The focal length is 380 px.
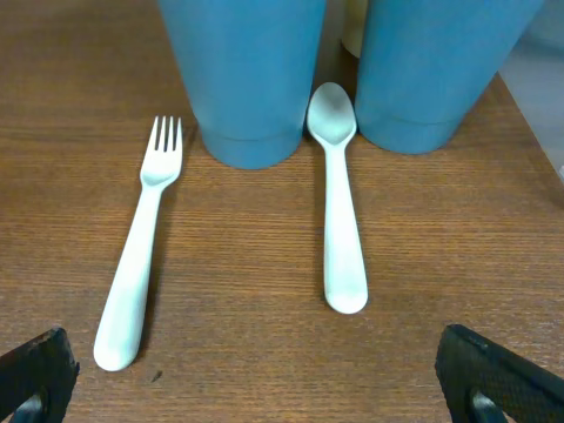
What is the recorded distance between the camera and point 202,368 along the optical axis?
185mm

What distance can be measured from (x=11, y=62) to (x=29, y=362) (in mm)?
333

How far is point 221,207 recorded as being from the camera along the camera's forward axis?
23.4 cm

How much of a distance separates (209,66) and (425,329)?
16.9 cm

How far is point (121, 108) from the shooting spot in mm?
279

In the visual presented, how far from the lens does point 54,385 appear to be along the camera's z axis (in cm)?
8.4

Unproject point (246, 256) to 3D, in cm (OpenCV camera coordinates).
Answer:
(-2.1, 2.6, 21.7)

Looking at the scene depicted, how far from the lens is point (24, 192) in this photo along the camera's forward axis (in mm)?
238

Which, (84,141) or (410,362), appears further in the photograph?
(84,141)

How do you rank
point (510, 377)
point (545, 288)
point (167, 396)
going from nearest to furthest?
point (510, 377) < point (167, 396) < point (545, 288)

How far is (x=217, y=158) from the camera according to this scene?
0.25 meters

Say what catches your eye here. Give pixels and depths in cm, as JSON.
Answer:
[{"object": "white fork", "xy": [142, 259], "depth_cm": 20.4}, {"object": "white spoon", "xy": [340, 201], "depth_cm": 22.7}]

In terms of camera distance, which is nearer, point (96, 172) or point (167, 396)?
point (167, 396)

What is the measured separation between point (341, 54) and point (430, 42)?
0.14 m

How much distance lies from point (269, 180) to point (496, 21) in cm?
14.1

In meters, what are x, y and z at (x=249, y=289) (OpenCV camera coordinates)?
(-0.018, 0.042, 0.207)

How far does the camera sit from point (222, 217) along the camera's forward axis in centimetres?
23.0

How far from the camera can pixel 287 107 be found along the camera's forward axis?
0.21m
